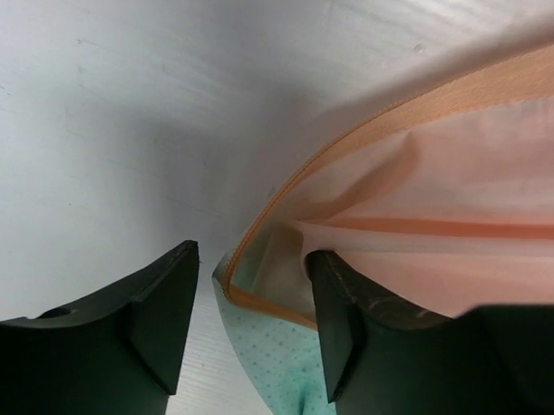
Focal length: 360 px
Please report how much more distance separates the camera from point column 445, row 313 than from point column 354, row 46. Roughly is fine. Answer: 44 mm.
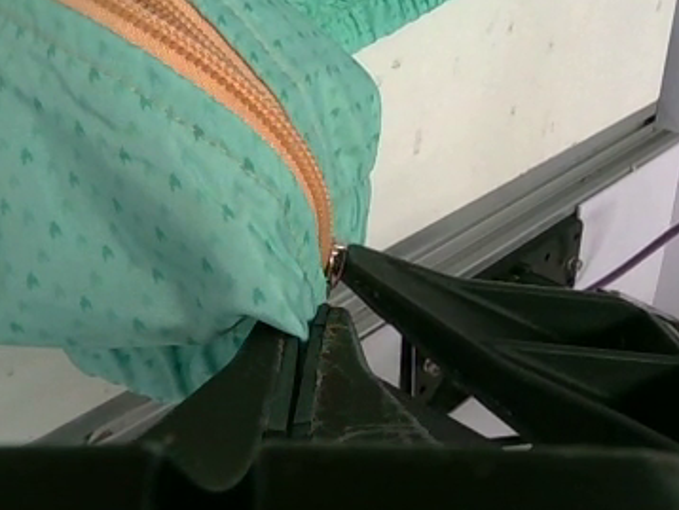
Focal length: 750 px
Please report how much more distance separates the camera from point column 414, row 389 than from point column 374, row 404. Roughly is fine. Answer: 387 mm.
